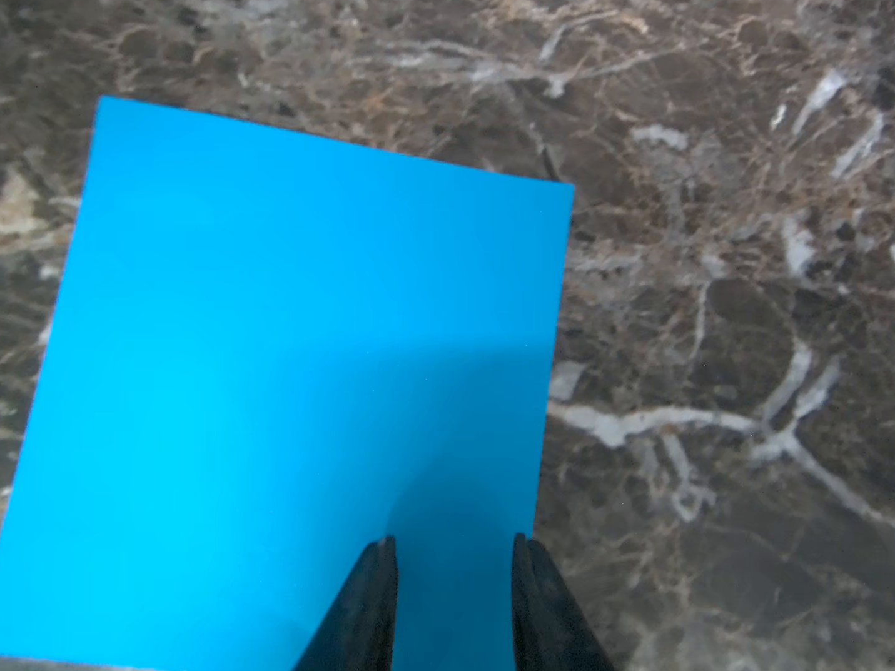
Input: How far do I need to slide sideways to line up with the blue paper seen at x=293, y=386? (Unit: centimeters)
Output: 3.8 cm left
Input: Please tell me how far I should go up or down in the gripper's frame to center on the blue paper. (Unit: centimeters)
Output: 2.9 cm up
Input: How deep is the blue paper relative to the fingertips, in the gripper's pointing direction? (Unit: centimeters)
Output: 2.1 cm
